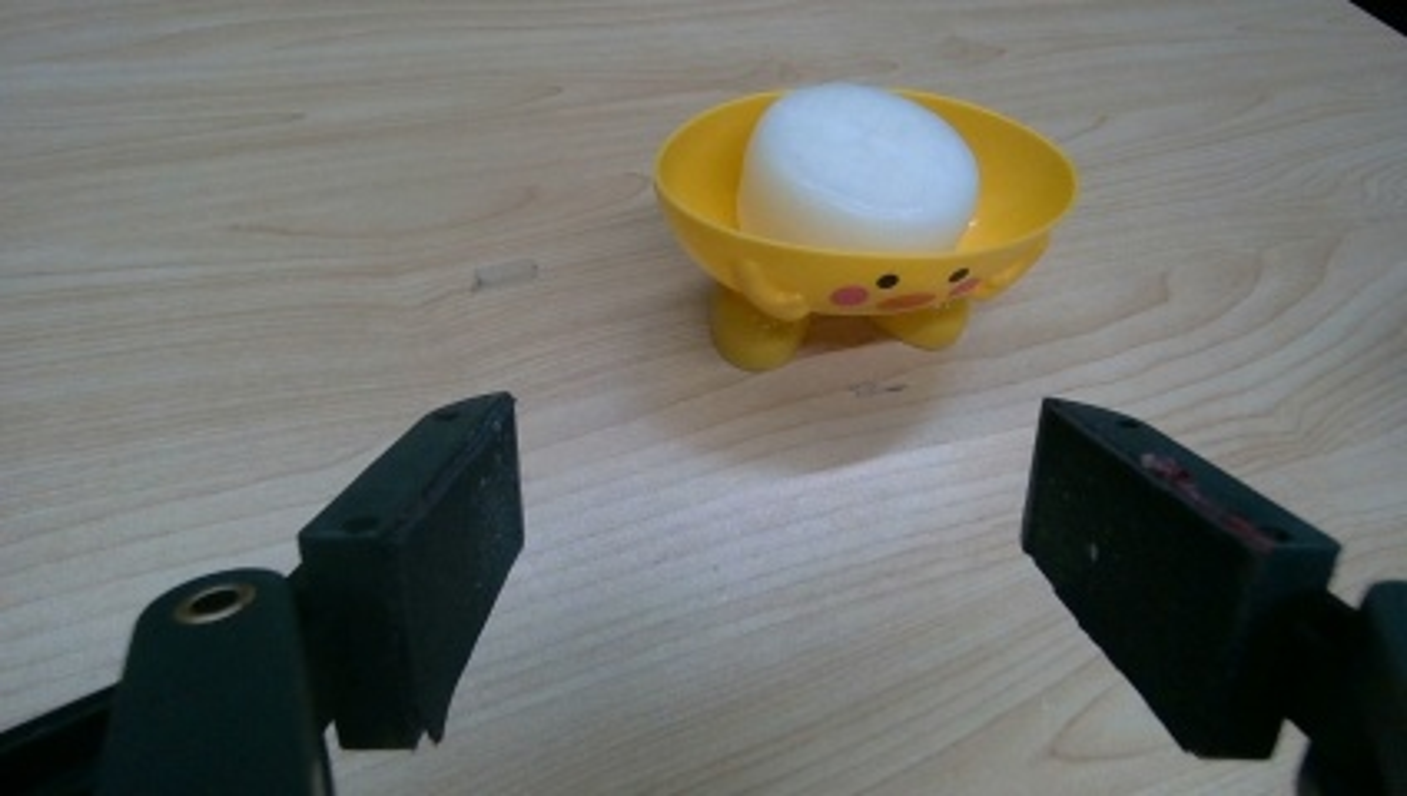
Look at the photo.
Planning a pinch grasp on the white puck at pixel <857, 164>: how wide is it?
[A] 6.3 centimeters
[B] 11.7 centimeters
A
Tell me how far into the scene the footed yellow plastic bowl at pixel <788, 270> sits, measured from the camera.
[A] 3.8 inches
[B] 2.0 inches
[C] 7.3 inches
C
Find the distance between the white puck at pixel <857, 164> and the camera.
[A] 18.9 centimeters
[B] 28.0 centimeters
A
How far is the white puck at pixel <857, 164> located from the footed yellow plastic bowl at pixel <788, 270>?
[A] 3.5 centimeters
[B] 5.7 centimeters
A
